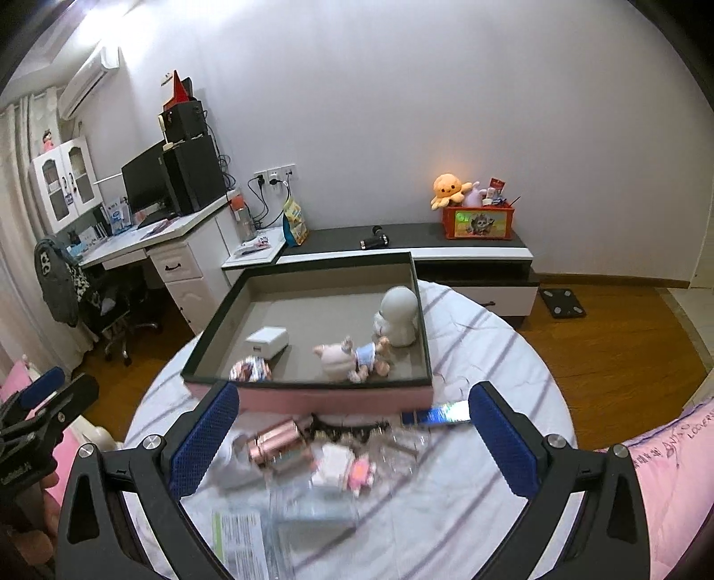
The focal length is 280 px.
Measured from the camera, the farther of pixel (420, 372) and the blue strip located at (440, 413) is pixel (420, 372).
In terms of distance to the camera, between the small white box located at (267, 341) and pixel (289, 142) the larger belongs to pixel (289, 142).
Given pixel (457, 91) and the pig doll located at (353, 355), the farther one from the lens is pixel (457, 91).
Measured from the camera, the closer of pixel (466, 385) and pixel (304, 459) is pixel (304, 459).
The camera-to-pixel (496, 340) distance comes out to 31 centimetres.
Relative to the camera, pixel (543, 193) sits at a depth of 114 centimetres.
